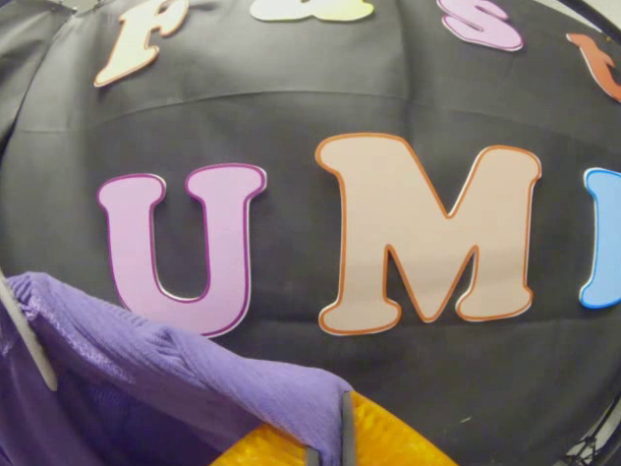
How much distance separates the camera from point 552,106, in cm? Answer in a sentence.
The depth is 43.2 cm.

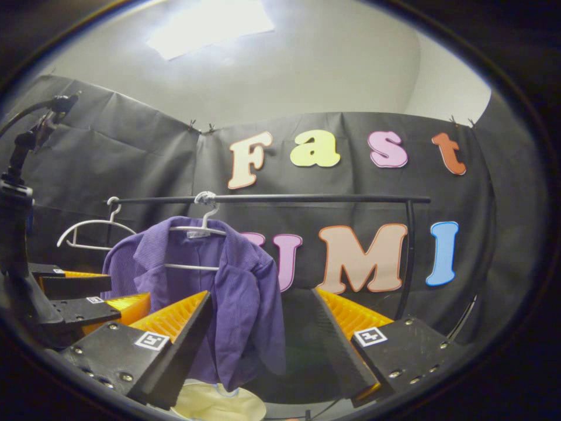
How much distance separates the camera from point 217,247, in cm? Answer in a sentence.
The depth is 36.8 cm.

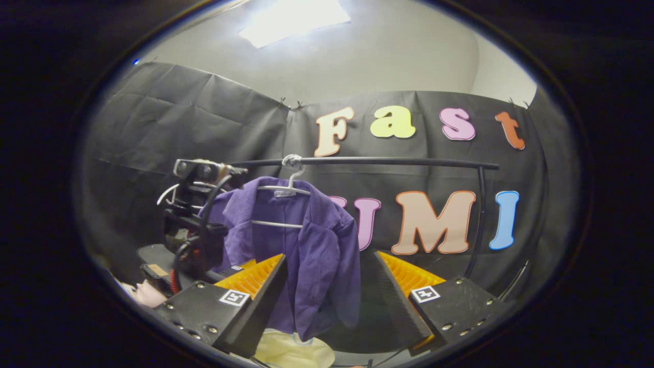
How much distance separates the camera from point 333,213, in cm? Answer in a sentence.
The depth is 40.3 cm.

